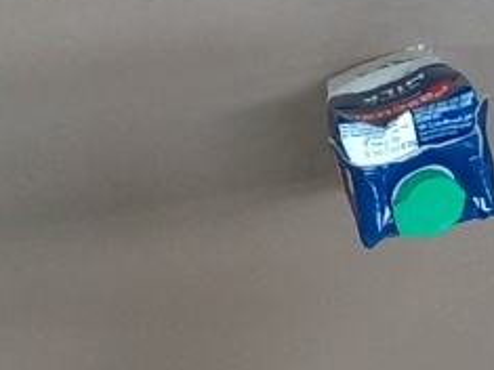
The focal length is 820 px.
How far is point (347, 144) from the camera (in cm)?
38.1
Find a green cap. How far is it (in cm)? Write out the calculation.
Pixel: (427, 200)
Endpoints: (394, 202), (465, 202)
Size in the image = 465 - 394 = 71 px
Real size ≈ 3.4 cm
Depth = focal length * real size / size in the image = 820 * 3.4 / 71 = 39.3 cm
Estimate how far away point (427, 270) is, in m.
0.607
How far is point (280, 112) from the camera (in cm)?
58.7
